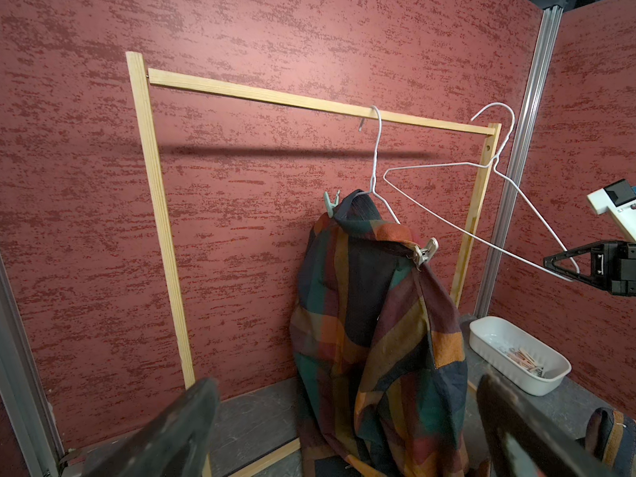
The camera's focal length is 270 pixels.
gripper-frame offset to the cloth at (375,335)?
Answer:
right 37 mm; down 180 mm; forward 198 mm
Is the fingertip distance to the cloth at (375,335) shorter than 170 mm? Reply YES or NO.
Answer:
NO
